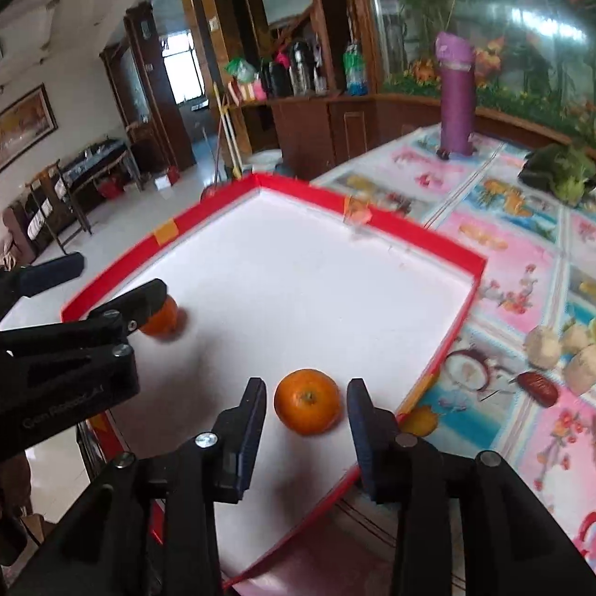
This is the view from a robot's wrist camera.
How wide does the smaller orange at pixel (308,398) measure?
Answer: approximately 3.2 centimetres
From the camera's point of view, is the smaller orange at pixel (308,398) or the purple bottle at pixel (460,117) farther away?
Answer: the purple bottle
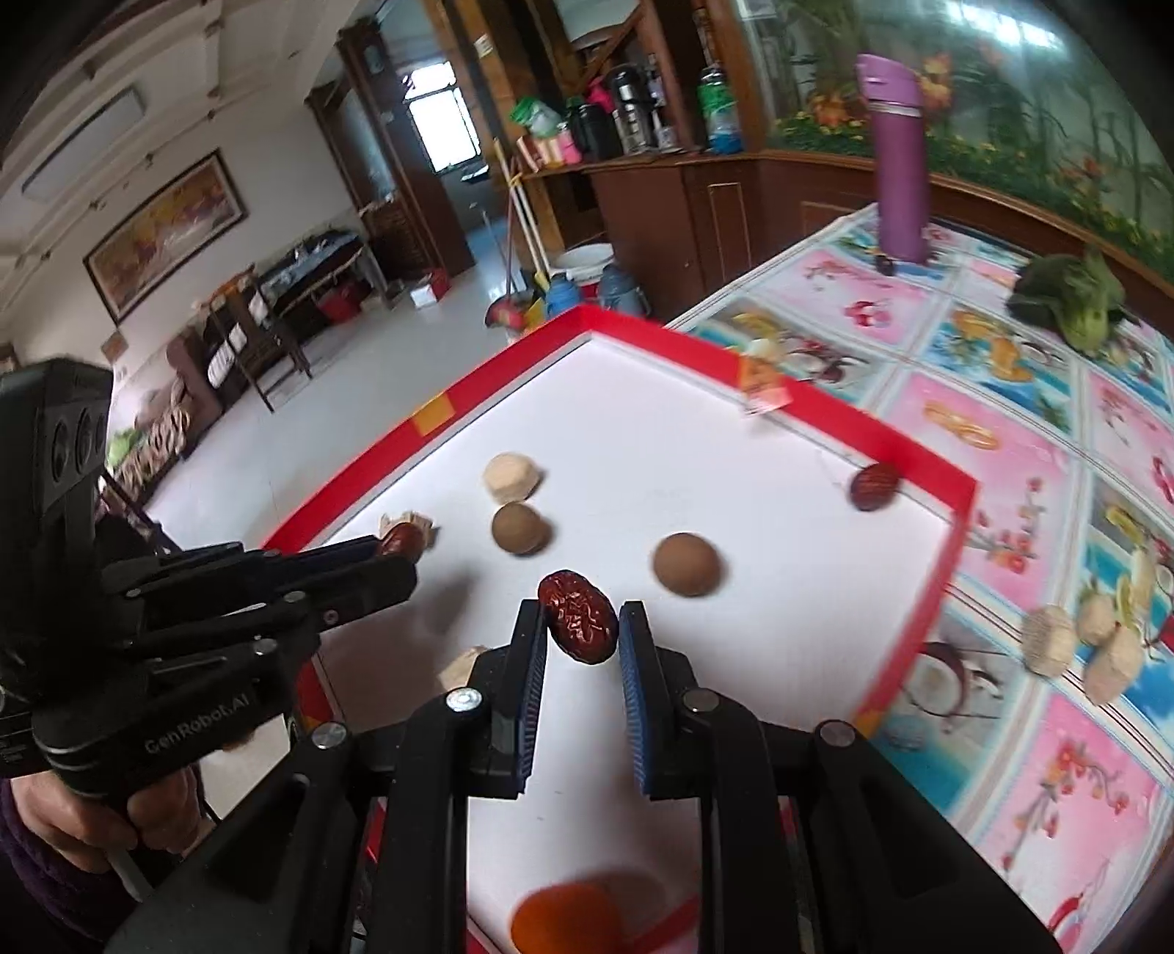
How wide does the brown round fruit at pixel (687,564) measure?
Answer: approximately 2.6 centimetres
